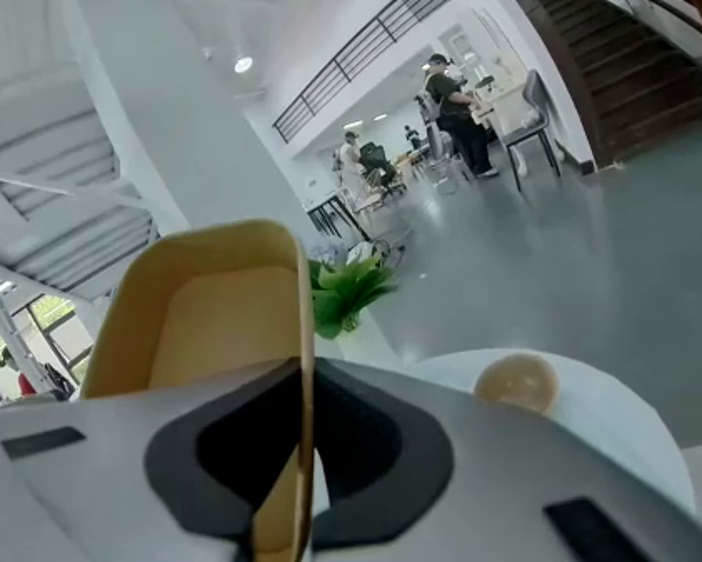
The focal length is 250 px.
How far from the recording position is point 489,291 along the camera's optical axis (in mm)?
1401

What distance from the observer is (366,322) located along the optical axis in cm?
37.5

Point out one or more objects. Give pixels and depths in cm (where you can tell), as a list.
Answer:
- wall (152,84): 30.2 cm
- table (602,416)

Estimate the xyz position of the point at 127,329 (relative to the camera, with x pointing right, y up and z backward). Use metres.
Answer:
(-0.136, -0.037, -0.122)

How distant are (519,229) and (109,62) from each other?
2163mm

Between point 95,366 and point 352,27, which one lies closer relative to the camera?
point 95,366

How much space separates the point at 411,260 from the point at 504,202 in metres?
0.966

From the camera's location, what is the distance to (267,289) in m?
0.149

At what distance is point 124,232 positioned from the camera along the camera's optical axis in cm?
81.5

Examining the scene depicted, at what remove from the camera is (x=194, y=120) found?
372 mm

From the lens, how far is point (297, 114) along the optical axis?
4983 millimetres

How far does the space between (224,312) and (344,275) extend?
0.175 m

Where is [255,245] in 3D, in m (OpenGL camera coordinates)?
(-0.057, 0.020, -0.143)

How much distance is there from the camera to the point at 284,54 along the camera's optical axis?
408.9cm

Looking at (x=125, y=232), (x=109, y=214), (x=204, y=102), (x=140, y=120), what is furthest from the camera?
(x=125, y=232)

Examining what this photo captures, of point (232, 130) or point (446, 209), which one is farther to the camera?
point (446, 209)

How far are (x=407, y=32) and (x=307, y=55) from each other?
225.9 centimetres

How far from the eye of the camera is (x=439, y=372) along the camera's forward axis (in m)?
0.479
